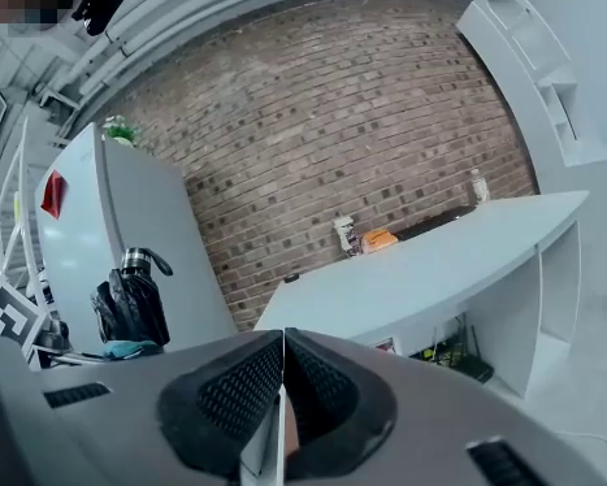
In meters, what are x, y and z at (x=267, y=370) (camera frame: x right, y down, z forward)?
(-0.017, 0.065, 0.089)

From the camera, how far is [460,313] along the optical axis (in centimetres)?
85.8

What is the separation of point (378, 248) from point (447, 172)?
60.4 centimetres

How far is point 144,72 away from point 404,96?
1.77m

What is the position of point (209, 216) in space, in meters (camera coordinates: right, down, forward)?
(-0.500, -0.140, 0.974)

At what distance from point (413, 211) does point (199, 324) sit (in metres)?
1.11

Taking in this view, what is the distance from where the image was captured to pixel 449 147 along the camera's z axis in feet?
2.96

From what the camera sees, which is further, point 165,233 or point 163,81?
point 163,81

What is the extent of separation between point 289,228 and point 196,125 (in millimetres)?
803

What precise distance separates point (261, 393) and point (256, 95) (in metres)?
1.22

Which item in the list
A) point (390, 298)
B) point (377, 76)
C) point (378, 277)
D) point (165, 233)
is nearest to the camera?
point (390, 298)

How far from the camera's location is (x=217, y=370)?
61 millimetres

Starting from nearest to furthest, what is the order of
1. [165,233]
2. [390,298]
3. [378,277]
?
1. [390,298]
2. [378,277]
3. [165,233]

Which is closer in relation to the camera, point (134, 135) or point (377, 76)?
point (134, 135)

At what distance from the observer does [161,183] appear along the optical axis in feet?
2.29

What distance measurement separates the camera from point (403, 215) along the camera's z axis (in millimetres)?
948

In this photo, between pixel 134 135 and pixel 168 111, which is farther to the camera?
pixel 168 111

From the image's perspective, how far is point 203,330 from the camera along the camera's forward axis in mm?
695

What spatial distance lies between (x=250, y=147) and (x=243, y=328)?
0.99 m

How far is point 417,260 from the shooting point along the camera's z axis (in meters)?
0.58

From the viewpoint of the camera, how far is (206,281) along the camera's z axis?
837 mm

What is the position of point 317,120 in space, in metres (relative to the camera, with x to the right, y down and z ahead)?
(0.083, -0.628, 0.906)

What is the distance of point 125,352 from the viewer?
0.447 feet
